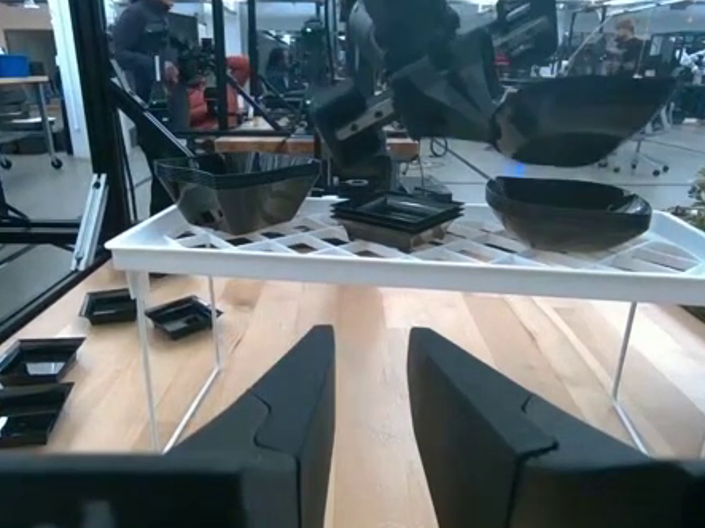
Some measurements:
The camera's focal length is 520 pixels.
Depth-wise, how much farther is the spot at pixel [215, 387] than the spot at pixel [411, 66] in centimeters? Roughly is fine. 6 cm.
What's the z-distance of the spot at pixel [653, 21] from the camera in centimeters? Roughly is fine. 361 cm.
What's the spatial distance between the spot at pixel [411, 66] and the spot at pixel [414, 274] in centimeters? Roughly is fine. 17 cm.
